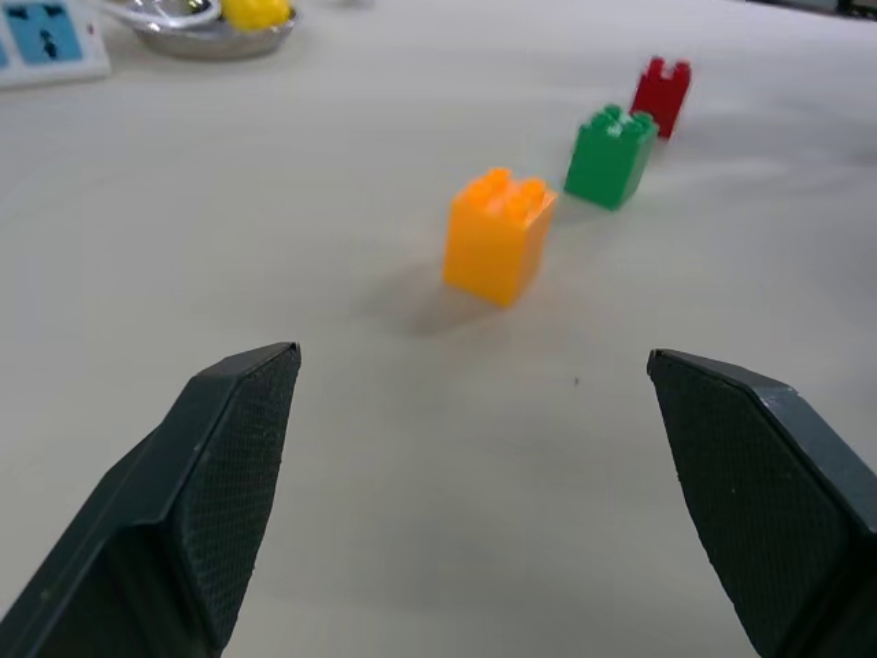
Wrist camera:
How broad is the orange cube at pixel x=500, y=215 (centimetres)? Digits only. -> 3.9
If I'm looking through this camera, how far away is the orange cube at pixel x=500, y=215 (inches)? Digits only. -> 8.0
